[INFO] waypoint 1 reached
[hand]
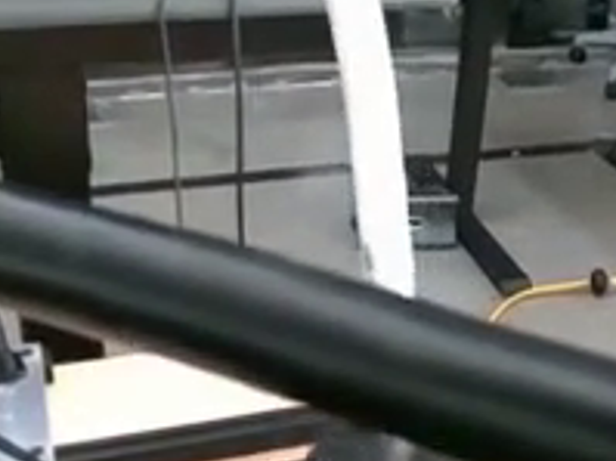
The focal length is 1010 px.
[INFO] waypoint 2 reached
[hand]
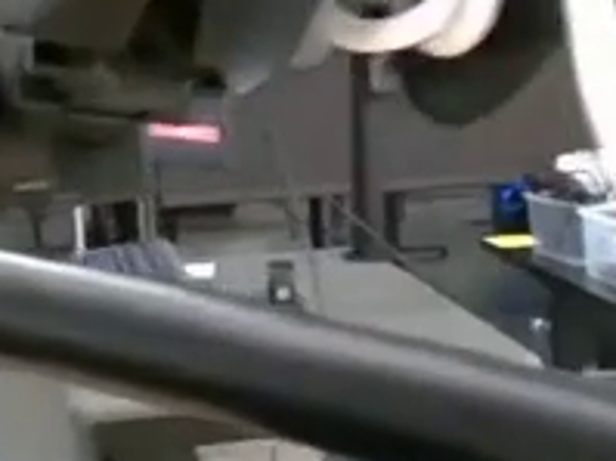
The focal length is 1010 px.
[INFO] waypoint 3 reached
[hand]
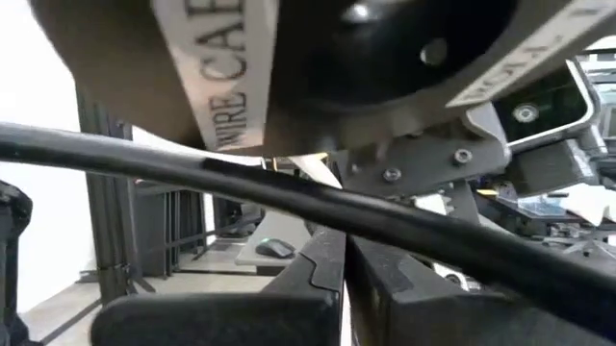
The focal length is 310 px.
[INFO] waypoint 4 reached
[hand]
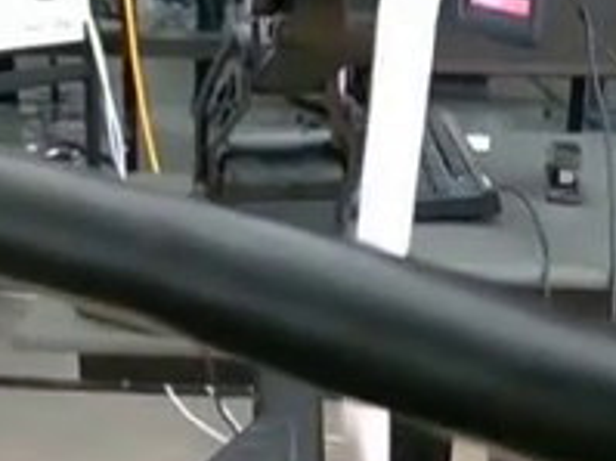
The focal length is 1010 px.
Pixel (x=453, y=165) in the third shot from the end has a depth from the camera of 10 ft.
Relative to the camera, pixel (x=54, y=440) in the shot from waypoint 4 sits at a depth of 8 ft.
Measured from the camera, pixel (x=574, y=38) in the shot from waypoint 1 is 13 ft away.
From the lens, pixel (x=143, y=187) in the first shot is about 9 ft away.
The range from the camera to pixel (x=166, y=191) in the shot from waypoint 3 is 9 ft.
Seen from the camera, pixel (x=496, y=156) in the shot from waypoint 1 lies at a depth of 10 ft.
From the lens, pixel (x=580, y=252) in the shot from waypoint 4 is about 3 ft away.
